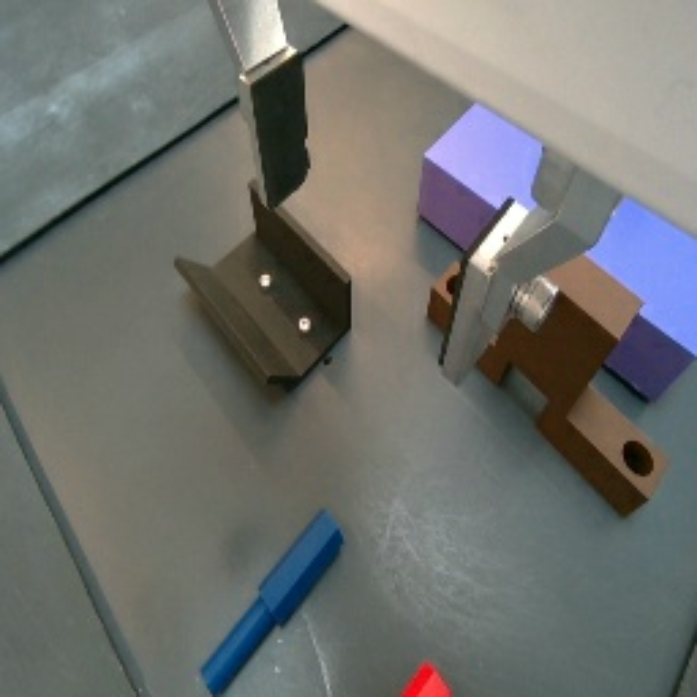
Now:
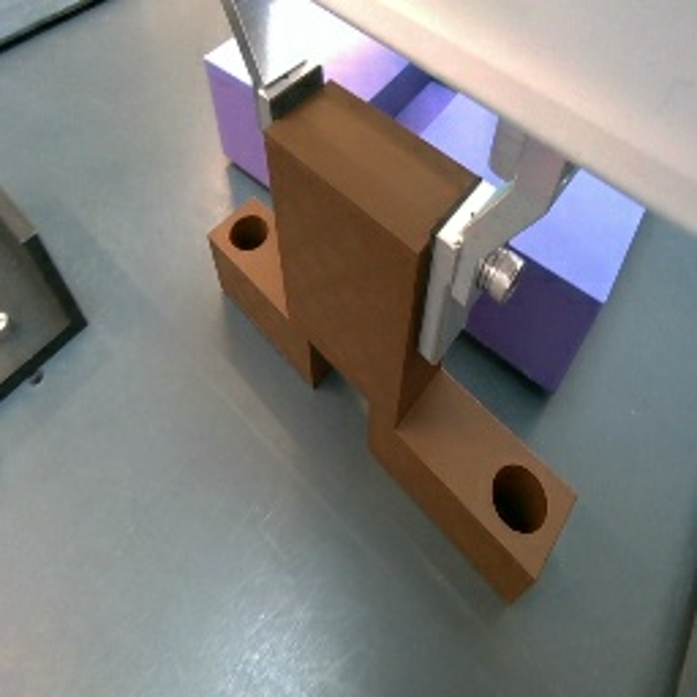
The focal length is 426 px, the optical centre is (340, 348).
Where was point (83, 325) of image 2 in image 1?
[348, 329]
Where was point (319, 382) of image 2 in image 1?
[500, 384]
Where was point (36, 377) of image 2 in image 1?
[326, 359]
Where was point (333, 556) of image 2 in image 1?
[523, 481]
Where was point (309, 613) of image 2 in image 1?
[513, 509]
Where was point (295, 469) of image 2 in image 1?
[495, 431]
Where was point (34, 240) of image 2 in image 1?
[349, 282]
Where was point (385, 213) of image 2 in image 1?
[601, 316]
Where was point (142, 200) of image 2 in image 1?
[364, 241]
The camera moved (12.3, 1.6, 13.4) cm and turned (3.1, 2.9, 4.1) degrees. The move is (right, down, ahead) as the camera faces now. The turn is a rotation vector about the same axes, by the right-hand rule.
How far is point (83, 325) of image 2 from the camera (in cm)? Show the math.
In image 1: (348, 329)
Lens distortion: small
With the camera's turn undone = (348, 329) rotated by (-3.1, -2.9, -4.1) degrees = (326, 352)
Shift in x = 326 − 83 = 243 px
Pixels from centre = 326 − 340 = -14 px
Depth = (focal length × move right − pixels from centre × move ahead) ÷ shift = (426 × 12.3 − (-14) × 13.4) ÷ 243 = (5239.8 − (-187.6)) ÷ 243 = 5427.4 ÷ 243 = 22.3 cm
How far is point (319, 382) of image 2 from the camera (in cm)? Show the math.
In image 1: (500, 384)
Lens distortion: small, but non-square pixels can throw off triangulation
Depth ≈ 20.5 cm
